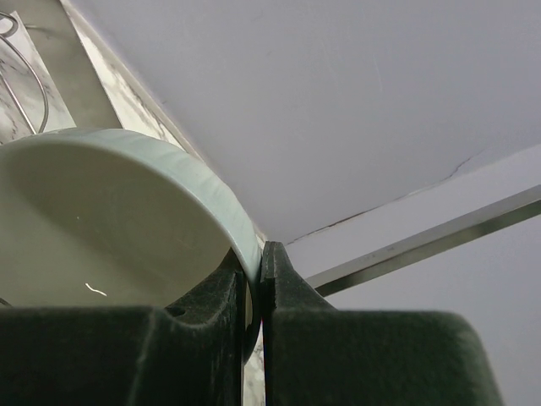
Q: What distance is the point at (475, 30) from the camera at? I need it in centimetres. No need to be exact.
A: 45 cm.
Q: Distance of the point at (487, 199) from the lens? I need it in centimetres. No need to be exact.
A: 60 cm.
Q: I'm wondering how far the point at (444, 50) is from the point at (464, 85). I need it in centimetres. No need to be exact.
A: 8 cm.
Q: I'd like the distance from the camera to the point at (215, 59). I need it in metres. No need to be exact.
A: 0.44 m.
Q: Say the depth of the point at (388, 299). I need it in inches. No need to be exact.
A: 22 in.
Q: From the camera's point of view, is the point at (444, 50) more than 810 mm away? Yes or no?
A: No.
